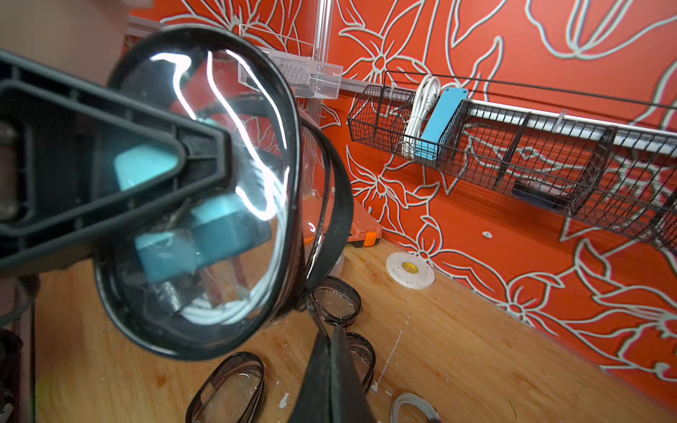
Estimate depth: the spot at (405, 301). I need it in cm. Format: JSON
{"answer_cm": 53.5}
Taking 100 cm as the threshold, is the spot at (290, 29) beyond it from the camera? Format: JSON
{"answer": false}
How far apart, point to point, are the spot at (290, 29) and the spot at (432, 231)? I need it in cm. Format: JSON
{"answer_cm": 68.2}
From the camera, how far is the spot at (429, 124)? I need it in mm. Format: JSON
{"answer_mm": 507}
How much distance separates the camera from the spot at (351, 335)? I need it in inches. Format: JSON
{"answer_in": 16.0}
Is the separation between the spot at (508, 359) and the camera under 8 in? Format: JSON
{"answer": false}
